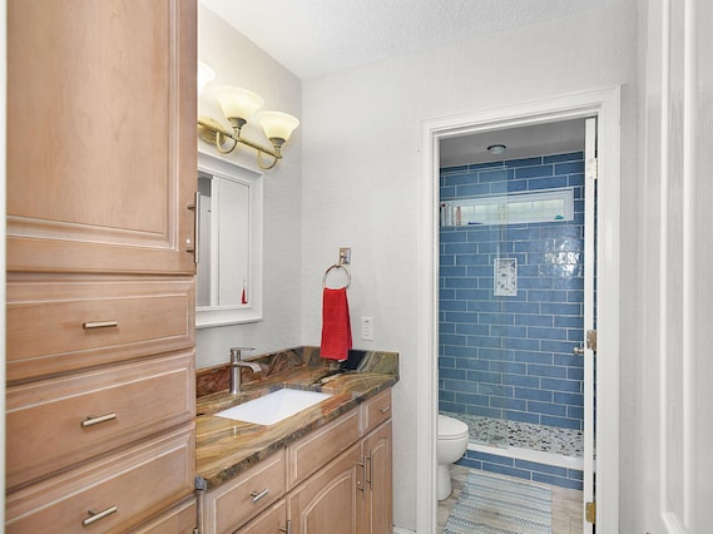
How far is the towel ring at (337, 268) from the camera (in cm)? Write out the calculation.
Opposite edges: (321, 279), (351, 279)
True size ~ 16.1 cm
Apparent size = 351 - 321 = 30 px
Focal length ~ 410 px
Depth = focal length * true size / apparent size = 410 * 16.1 / 30 = 220.0 cm
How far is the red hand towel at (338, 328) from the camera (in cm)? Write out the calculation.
Opposite edges: (336, 288), (335, 360)
True size ~ 36.7 cm
Apparent size = sqrt((336 - 335)**2 + (360 - 288)**2) = 72 px
Depth = focal length * true size / apparent size = 410 * 36.7 / 72 = 209.0 cm
